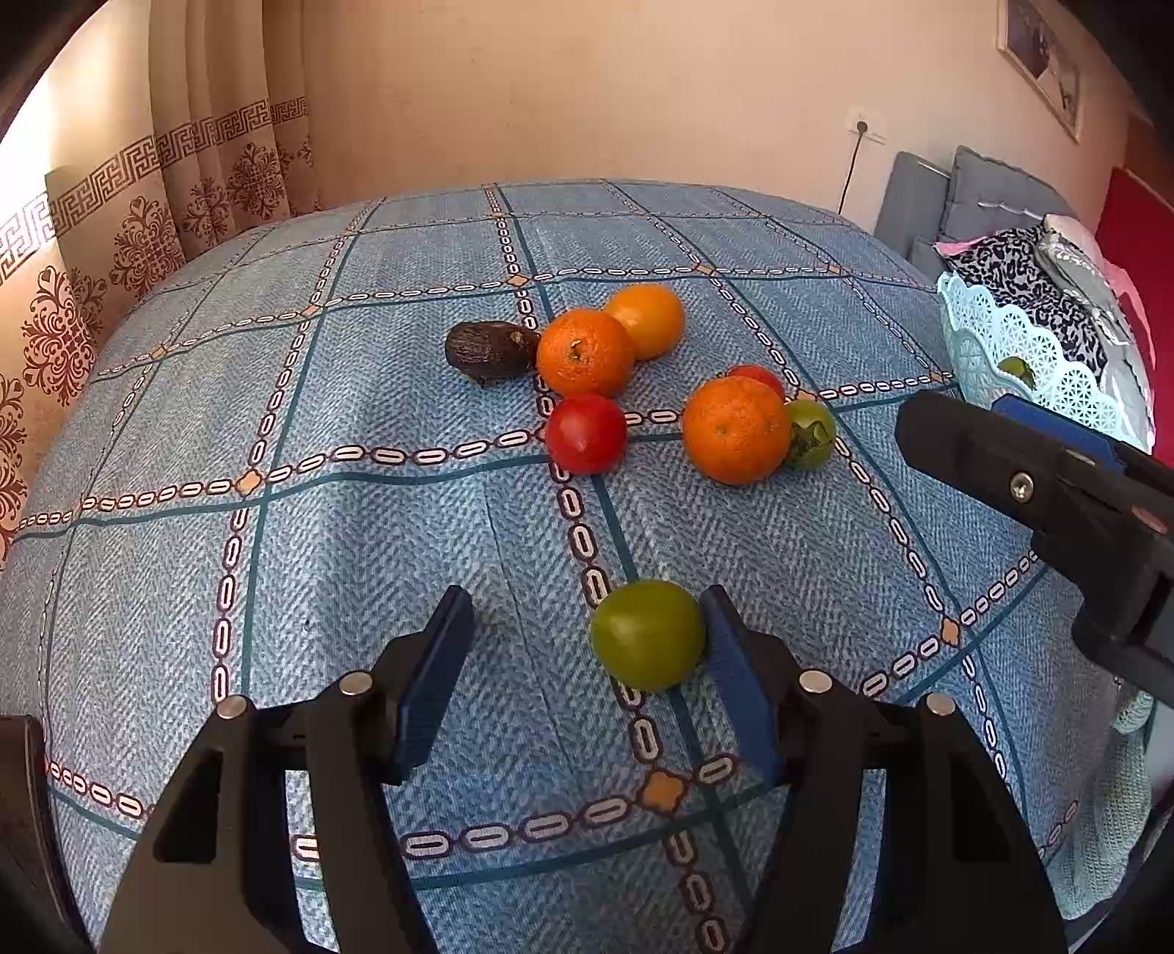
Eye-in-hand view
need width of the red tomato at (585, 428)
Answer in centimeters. It's about 2.8cm across.
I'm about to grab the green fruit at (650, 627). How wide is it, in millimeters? My estimate is 27mm.
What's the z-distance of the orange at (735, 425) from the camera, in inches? That's 5.6in.
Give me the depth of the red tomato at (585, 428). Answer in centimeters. It's 14.8cm away.
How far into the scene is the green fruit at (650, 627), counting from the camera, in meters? The depth is 0.101m.
